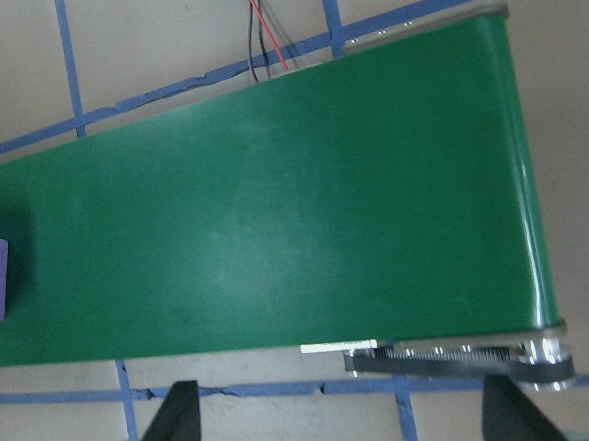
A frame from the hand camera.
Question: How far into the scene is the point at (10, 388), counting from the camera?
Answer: 45.9 cm

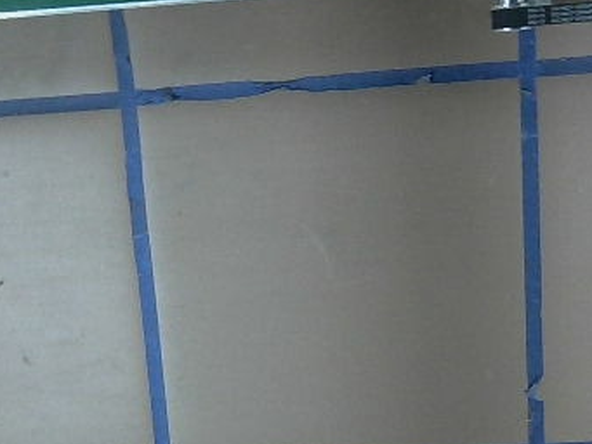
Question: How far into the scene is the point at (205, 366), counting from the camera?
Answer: 52.0 cm

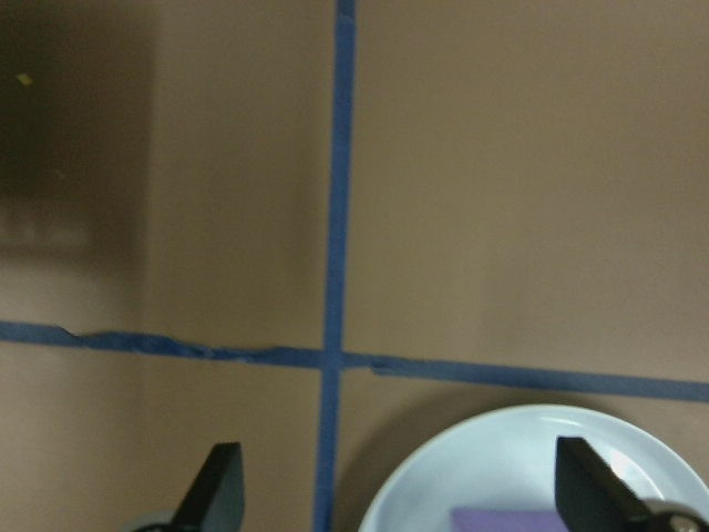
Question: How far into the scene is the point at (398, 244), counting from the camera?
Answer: 25.0 cm

